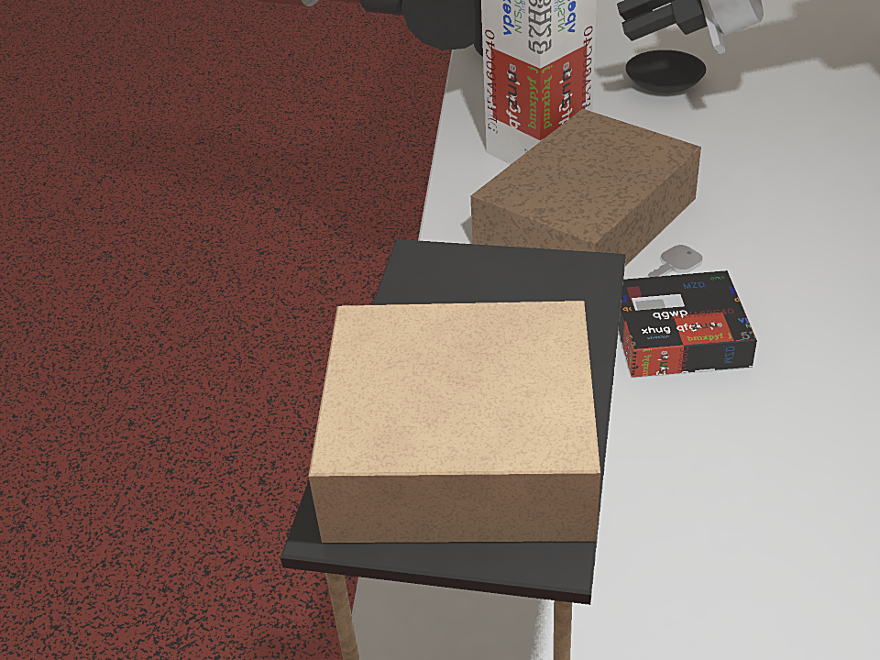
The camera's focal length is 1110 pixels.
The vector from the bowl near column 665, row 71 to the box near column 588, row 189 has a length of 290 millimeters.
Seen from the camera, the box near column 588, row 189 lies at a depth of 841 millimeters.
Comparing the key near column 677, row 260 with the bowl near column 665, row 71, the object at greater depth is the bowl.
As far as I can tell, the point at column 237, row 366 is 1705 millimeters from the camera.
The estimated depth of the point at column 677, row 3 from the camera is 883 millimeters.
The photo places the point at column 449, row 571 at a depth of 406 millimeters.
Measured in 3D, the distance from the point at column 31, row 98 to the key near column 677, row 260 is 1943 millimeters.
